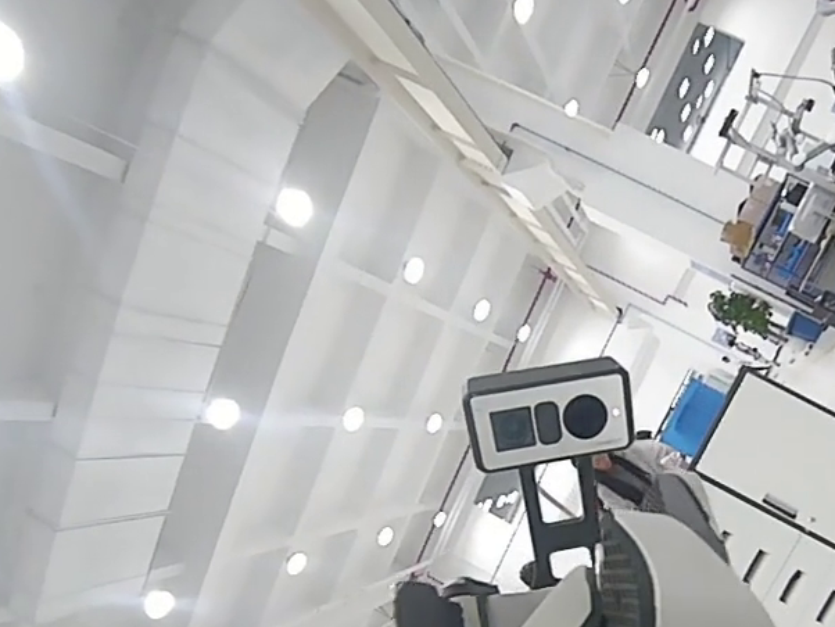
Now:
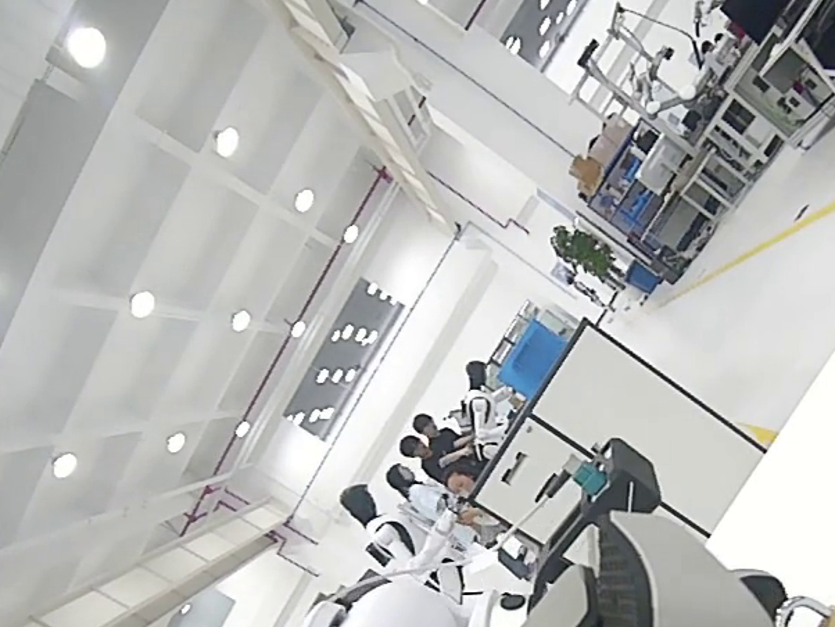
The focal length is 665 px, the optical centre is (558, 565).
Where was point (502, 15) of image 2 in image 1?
[645, 110]
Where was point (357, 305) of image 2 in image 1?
hidden
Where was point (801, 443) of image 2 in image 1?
out of view
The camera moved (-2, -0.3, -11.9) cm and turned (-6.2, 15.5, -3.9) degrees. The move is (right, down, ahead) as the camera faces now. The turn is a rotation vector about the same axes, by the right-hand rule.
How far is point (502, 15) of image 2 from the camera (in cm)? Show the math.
Same point in image 1: (645, 110)
Lens distortion: too large to triangulate
Depth: about 572.6 cm
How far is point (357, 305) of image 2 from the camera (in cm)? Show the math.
Same point in image 1: hidden, so can't triangulate
Depth: about 610.2 cm
